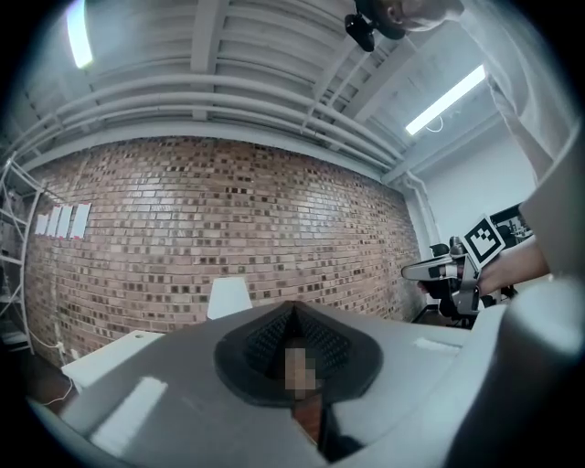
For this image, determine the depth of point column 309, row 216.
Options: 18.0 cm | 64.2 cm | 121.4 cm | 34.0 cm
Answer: 121.4 cm
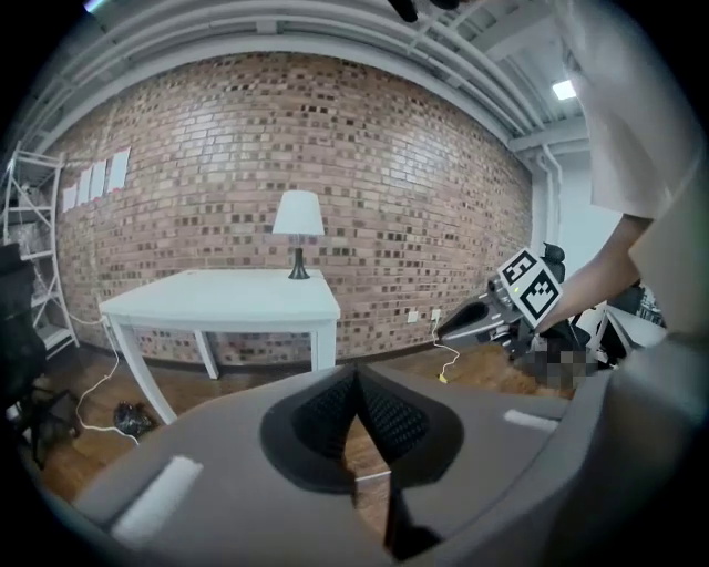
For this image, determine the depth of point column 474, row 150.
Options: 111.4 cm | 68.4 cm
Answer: 111.4 cm
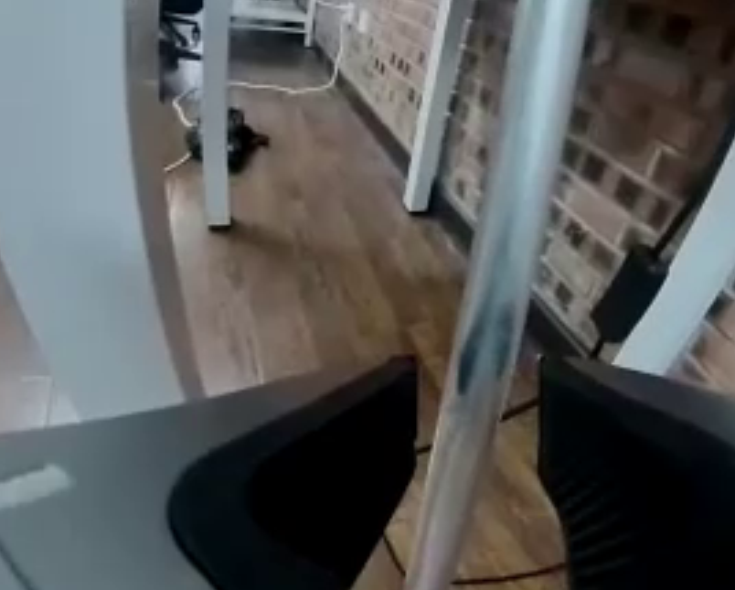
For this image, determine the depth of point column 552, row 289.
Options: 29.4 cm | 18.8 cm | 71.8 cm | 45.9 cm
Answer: 71.8 cm
